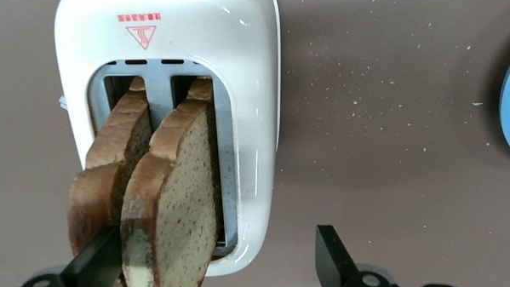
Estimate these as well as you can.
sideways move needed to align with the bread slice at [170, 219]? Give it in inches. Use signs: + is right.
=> -0.9
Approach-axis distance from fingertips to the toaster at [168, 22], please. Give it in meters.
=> 0.018
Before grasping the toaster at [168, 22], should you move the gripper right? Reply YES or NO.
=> NO.
